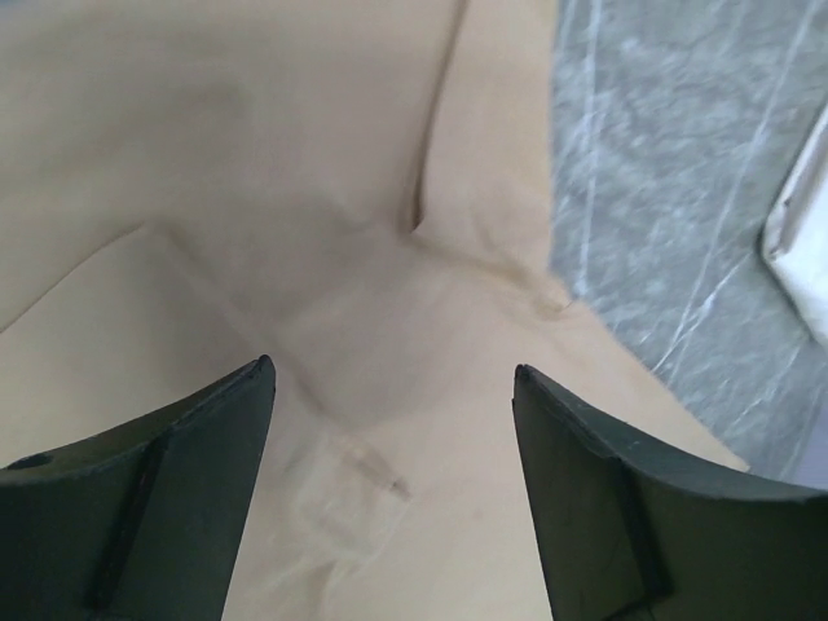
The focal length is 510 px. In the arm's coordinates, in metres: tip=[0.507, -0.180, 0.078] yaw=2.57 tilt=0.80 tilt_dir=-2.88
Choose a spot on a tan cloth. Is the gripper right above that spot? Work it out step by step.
Tan cloth: pixel (338, 154)
Spot straight below the gripper: (310, 318)
Gap right in the picture ~ 0.013 m
Gap up in the picture ~ 0.061 m
Picture right, in the arm's axes = (cos(yaw), sin(yaw)) = (cos(2.57), sin(2.57)) = (-0.841, 0.541)
Picture up, in the arm's axes = (-sin(yaw), cos(yaw)) = (-0.541, -0.841)
Move = gap right * picture right + gap up * picture up = 0.013 * (-0.841, 0.541) + 0.061 * (-0.541, -0.841) = (-0.044, -0.044) m
Target = tip + move = (0.507, -0.180) + (-0.044, -0.044) = (0.463, -0.224) m
Length of the move = sqrt((-0.044)**2 + (-0.044)**2) = 0.062 m
Lined up (within 0.02 m)? 0.062 >= 0.02, so no
